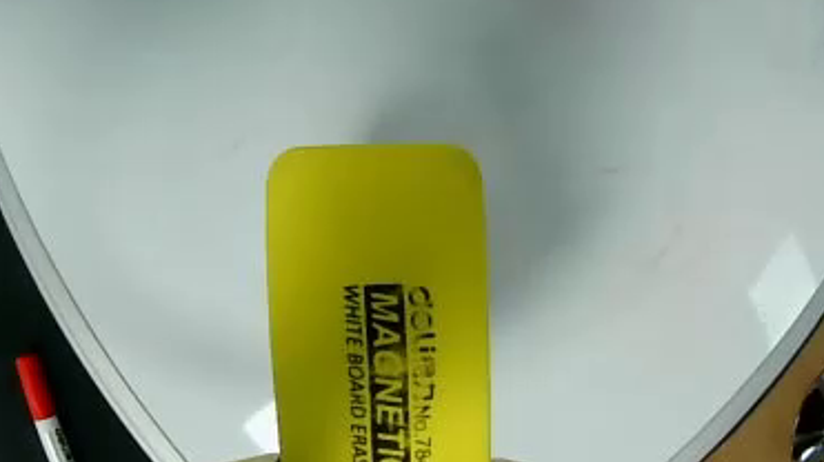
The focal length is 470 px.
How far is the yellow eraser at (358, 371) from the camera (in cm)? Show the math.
Real size ~ 4.4 cm
Opposite edges: (275, 374), (488, 367)
Apparent size = sqrt((488 - 275)**2 + (374 - 367)**2) = 213 px
Depth = focal length * real size / apparent size = 470 * 4.4 / 213 = 9.7 cm
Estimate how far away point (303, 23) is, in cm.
19.8
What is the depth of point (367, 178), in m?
0.099
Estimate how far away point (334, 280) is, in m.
0.094
